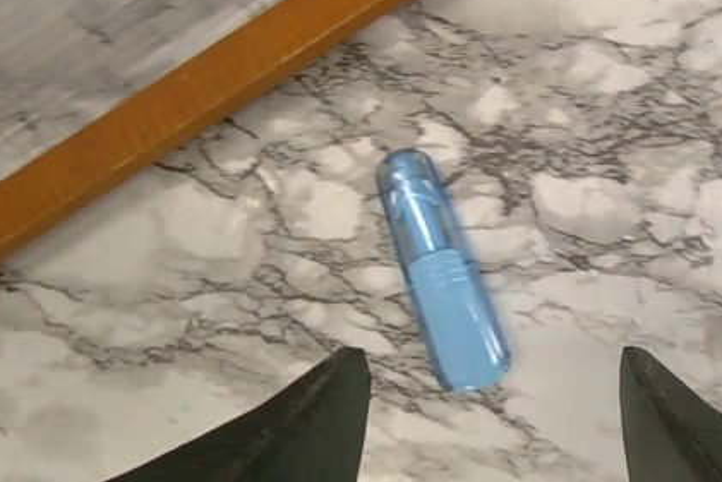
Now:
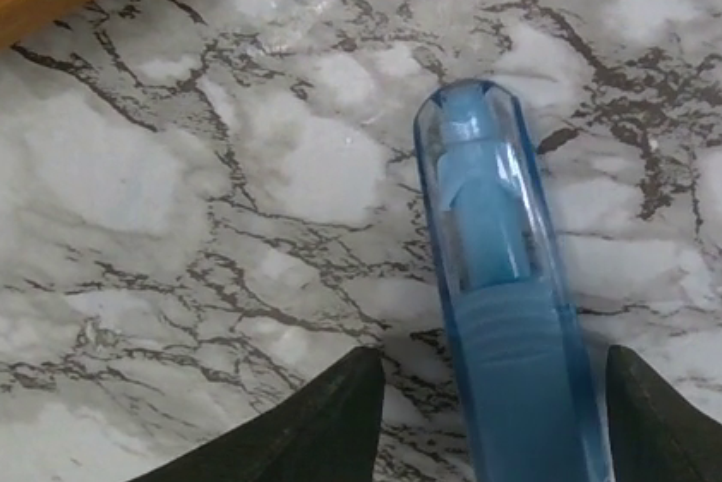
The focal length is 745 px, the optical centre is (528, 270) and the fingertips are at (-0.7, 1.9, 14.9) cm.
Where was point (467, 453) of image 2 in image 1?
[424, 366]
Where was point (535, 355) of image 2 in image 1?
[457, 294]
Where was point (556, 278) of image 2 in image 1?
[463, 252]
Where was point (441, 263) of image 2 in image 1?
[398, 252]
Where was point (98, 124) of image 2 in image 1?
[200, 199]
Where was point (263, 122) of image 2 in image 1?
[292, 187]
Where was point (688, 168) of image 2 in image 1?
[525, 185]
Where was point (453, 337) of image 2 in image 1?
[410, 291]
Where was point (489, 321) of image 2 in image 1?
[428, 276]
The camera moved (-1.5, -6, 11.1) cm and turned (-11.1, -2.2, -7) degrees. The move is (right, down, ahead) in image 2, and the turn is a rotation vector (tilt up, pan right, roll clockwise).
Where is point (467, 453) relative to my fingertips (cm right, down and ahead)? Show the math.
Same point in image 1: (424, 366)
Lens distortion: small
Corrected for the turn = (424, 366) rotated by (11.1, 2.2, 7) degrees = (451, 210)
Parallax in y = 210 - 453 = -243 px
Pixels from centre = 210 - 270 = -60 px
Depth = (focal length · move down - pixels from centre · move ahead) / parallax = (745 · (-6) - (-60) · 11.1) / (-243) = (-4470 - (-666)) / (-243) = -3804 / (-243) = 15.7 cm
Right of the camera = (x - centre x) · depth / focal length = (467 - 528) · 15.7 / 745 = -1.3 cm
Down from the camera = (y - centre y) · depth / focal length = (453 - 270) · 15.7 / 745 = 3.9 cm
Offset = (right, down, depth) - fingertips = (-1.3, 3.9, 15.7) - (-0.7, 1.9, 14.9) = (-0.6, 2.0, 0.8) cm
Is that point where the fingertips would close? maybe
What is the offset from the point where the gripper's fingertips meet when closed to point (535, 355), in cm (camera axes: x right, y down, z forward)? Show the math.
Same point in image 1: (457, 294)
Lens distortion: small
Corrected for the turn = (457, 294) rotated by (11.1, 2.2, 7) degrees = (492, 142)
Parallax in y = 142 - 355 = -213 px
Pixels from centre = 142 - 270 = -128 px
Depth = (focal length · move down - pixels from centre · move ahead) / parallax = (745 · (-6) - (-128) · 11.1) / (-213) = (-4470 - (-1420.8)) / (-213) = -3049.2 / (-213) = 14.3 cm
Right of the camera = (x - centre x) · depth / focal length = (535 - 528) · 14.3 / 745 = 0.1 cm
Down from the camera = (y - centre y) · depth / focal length = (355 - 270) · 14.3 / 745 = 1.6 cm
Offset = (right, down, depth) - fingertips = (0.1, 1.6, 14.3) - (-0.7, 1.9, 14.9) = (0.8, -0.3, -0.6) cm
Is that point where the fingertips would close? yes
